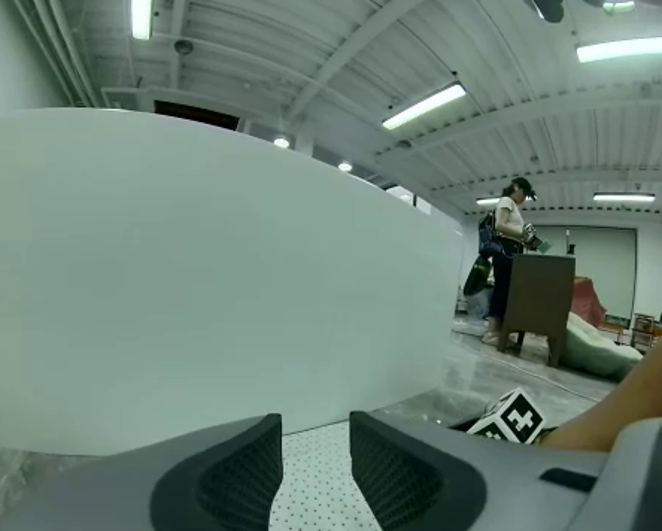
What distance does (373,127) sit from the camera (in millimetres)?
3488

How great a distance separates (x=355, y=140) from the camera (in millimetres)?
3936

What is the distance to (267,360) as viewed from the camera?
361 mm

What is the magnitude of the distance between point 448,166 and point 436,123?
132.7 cm

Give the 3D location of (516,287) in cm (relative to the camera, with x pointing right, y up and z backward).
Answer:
(141.2, -10.8, -147.4)

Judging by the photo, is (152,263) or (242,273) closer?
(152,263)

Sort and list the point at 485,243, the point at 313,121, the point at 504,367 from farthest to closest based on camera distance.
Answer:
1. the point at 313,121
2. the point at 485,243
3. the point at 504,367

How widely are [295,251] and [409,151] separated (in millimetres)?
4225

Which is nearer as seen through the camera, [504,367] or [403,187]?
[504,367]

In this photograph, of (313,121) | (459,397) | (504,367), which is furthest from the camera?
(313,121)

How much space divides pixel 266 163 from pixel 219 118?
3804mm

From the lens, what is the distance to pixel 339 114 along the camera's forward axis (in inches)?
128.09

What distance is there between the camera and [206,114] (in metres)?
2.937

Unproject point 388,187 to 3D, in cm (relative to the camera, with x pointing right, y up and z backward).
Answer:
(137.2, 189.4, -539.1)

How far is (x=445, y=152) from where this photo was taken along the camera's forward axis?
3786mm

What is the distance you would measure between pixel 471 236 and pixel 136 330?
6.891 metres

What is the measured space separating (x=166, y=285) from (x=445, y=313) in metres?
0.770

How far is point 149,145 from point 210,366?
35.2 cm

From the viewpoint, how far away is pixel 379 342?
0.522m

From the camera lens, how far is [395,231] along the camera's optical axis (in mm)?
549

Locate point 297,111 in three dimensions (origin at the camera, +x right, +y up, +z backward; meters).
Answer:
(-0.436, 2.232, -3.007)

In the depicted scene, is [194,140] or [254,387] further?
[254,387]

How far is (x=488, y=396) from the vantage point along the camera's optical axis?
2.249 feet
